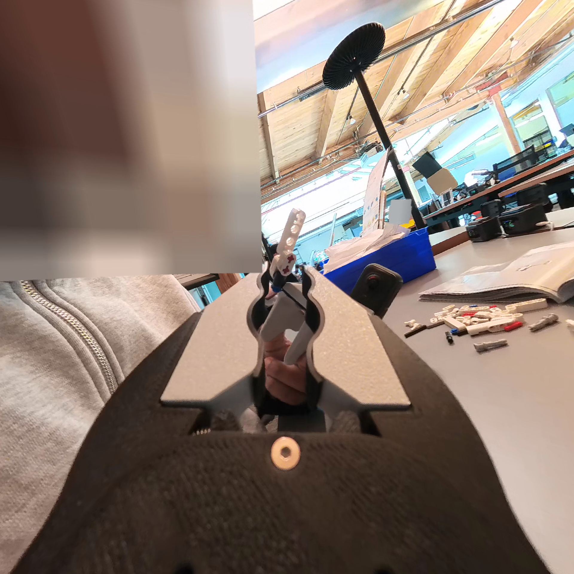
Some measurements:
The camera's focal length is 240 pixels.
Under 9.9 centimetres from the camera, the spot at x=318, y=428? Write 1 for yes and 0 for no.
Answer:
0
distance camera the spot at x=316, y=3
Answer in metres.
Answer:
Approx. 2.021 metres.
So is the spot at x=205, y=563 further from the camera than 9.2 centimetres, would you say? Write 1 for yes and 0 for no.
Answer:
0
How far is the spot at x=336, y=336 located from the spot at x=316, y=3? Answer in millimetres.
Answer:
Approx. 3090 millimetres.
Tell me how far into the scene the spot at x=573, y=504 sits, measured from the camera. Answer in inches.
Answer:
Approx. 4.1 inches.
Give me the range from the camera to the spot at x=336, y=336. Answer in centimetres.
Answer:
Approx. 8.4 centimetres.
